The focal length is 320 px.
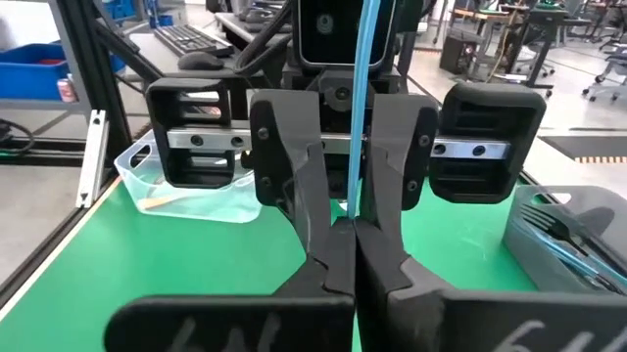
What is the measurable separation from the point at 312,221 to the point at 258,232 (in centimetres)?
34.7

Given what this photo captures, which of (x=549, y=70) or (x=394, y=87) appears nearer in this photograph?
(x=394, y=87)

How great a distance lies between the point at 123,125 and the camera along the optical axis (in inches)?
21.12

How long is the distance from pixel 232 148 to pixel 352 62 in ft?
0.256

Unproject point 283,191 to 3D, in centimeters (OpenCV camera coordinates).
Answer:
(-1.8, 0.7, 16.0)

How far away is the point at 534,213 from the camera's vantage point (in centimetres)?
43.5

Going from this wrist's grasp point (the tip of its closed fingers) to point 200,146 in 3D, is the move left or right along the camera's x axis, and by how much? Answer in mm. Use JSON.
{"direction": "left", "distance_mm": 72}

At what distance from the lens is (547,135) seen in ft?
10.059

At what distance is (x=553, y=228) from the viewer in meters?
0.432

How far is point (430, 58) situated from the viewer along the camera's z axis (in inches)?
210.77

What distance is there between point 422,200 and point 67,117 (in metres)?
2.713

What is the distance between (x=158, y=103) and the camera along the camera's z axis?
0.150 m

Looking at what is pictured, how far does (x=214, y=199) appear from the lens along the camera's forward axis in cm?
45.7

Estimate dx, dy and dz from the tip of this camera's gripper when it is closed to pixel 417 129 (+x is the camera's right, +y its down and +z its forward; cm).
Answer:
(3.4, -4.0, 3.5)

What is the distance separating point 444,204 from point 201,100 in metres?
0.467

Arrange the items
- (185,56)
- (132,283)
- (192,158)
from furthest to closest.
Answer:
(185,56)
(132,283)
(192,158)

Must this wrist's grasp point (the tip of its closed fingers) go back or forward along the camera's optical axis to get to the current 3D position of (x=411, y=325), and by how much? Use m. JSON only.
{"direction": "back", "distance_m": 0.058}

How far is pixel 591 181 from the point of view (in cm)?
238.2

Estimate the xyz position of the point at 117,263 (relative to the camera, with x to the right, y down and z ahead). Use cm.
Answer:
(-24.2, 10.4, 37.7)

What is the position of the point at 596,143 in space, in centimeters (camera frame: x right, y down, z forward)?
(263.3, -32.3, 298.4)

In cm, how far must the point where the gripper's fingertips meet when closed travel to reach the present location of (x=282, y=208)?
6.4

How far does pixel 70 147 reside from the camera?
23.86 inches

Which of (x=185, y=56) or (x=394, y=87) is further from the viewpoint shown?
(x=185, y=56)

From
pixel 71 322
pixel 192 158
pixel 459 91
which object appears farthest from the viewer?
pixel 71 322

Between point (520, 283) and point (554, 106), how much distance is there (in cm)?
435.5

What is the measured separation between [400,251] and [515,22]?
520.7 centimetres
